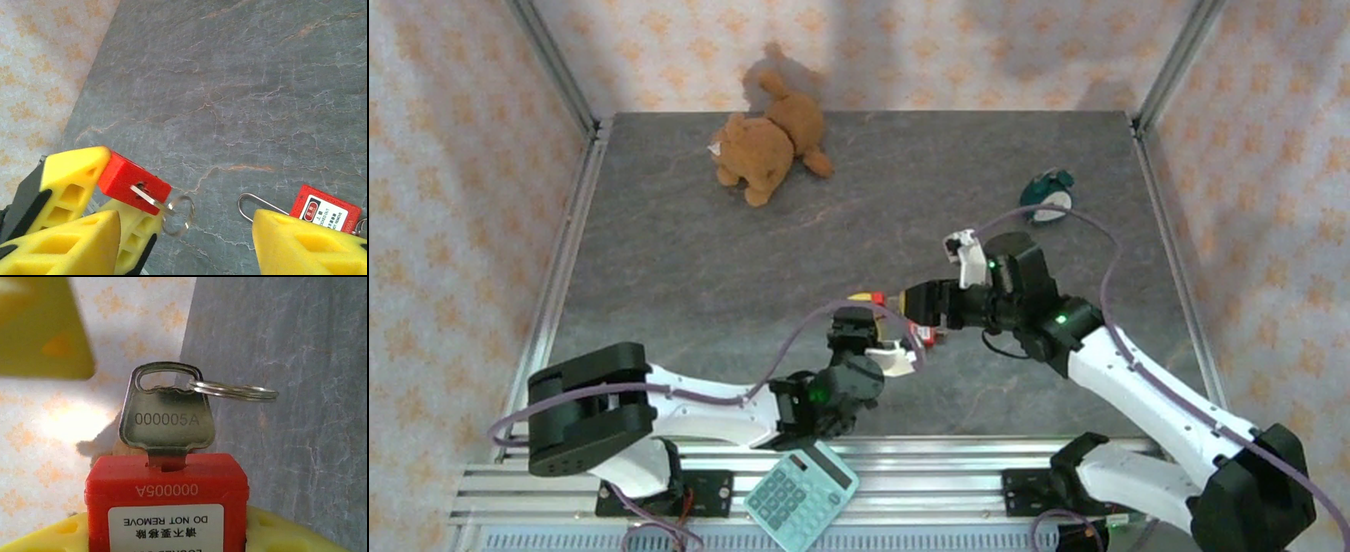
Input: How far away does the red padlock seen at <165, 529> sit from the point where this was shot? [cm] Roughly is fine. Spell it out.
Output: Seven centimetres.
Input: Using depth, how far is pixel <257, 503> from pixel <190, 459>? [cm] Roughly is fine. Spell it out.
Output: Twenty-six centimetres.
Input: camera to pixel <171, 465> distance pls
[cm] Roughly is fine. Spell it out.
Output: Eight centimetres.
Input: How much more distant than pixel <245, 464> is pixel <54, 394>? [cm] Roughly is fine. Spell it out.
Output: Twenty-four centimetres.
